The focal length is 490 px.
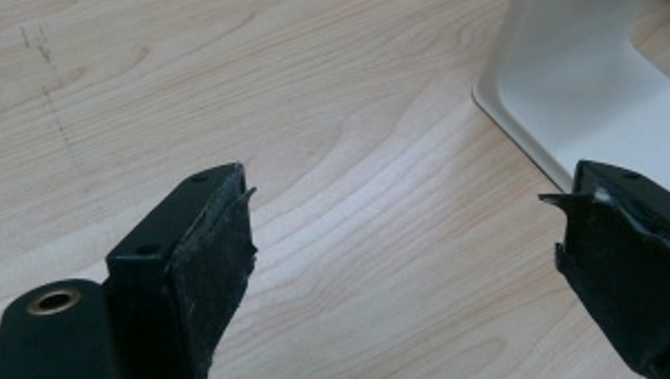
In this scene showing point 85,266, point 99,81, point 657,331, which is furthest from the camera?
point 99,81

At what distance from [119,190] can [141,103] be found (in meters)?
0.052

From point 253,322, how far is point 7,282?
9.9 centimetres

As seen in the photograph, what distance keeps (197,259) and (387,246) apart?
13.8cm

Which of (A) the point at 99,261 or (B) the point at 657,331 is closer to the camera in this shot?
(B) the point at 657,331

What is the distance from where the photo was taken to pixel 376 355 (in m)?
0.185

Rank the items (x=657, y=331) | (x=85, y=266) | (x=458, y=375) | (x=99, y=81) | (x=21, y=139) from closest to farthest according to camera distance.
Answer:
(x=657, y=331) → (x=458, y=375) → (x=85, y=266) → (x=21, y=139) → (x=99, y=81)

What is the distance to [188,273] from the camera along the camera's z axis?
0.078 meters

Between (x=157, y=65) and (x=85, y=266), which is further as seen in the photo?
(x=157, y=65)

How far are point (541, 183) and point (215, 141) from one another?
161 mm

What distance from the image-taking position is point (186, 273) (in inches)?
3.03

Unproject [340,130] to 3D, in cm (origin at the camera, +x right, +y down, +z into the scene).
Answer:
(0.3, -3.0, 24.7)

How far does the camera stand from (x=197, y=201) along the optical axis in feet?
0.297

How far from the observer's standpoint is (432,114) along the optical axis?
0.254m

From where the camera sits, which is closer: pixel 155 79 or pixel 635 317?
pixel 635 317

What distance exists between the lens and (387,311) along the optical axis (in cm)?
19.5

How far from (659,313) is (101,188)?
21.9 centimetres

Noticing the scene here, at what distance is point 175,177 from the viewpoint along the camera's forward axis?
0.752 feet

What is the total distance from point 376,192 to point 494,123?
7.9 centimetres

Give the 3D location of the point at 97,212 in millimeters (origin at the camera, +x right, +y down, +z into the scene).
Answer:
(-103, 10, 218)

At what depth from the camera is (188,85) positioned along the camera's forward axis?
0.261 metres

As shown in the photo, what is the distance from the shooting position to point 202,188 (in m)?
0.096

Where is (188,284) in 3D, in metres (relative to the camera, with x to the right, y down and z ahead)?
(-0.023, 0.015, 0.078)
